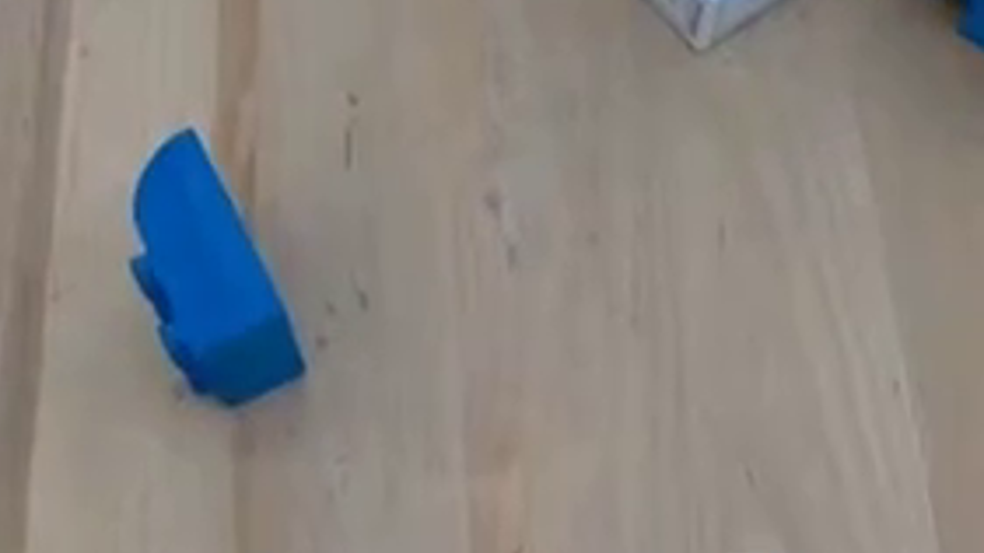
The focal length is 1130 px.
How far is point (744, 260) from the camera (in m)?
0.25
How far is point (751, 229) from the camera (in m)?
0.25
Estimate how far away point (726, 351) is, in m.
0.24
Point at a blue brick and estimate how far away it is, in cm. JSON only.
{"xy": [204, 278], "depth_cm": 22.0}
